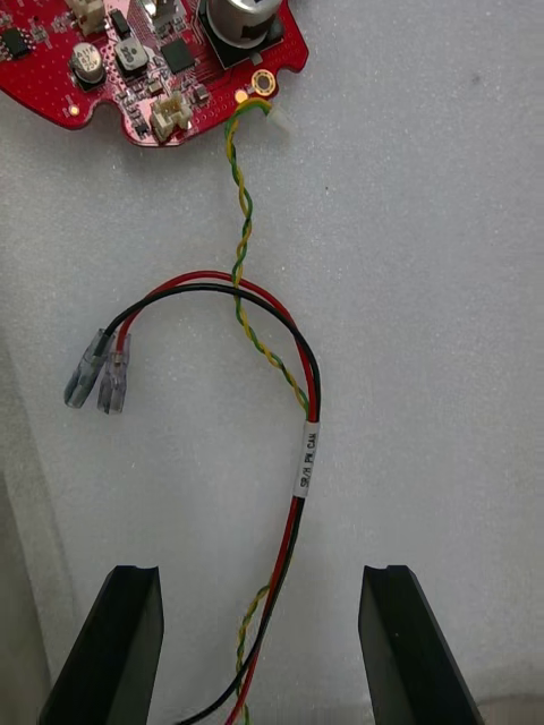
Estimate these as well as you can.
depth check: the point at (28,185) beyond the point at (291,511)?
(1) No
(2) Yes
1
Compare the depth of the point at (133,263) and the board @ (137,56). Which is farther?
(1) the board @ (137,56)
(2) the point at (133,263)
2
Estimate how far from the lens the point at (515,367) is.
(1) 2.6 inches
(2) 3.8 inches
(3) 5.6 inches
3
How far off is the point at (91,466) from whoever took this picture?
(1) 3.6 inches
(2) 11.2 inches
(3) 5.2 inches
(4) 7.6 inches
3
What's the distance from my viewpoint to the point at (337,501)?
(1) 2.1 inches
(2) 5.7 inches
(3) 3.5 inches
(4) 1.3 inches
2
